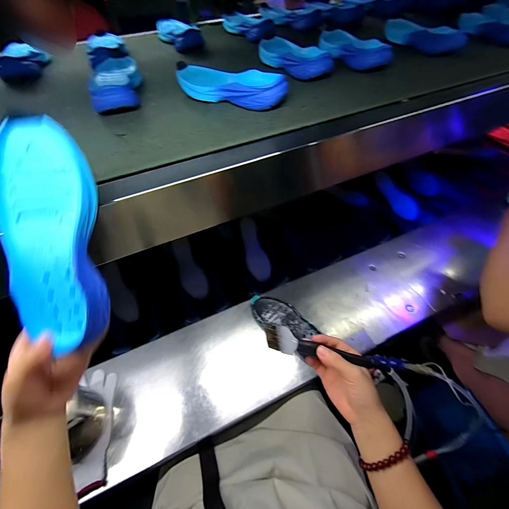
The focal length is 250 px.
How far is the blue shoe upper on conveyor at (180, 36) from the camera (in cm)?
71.7
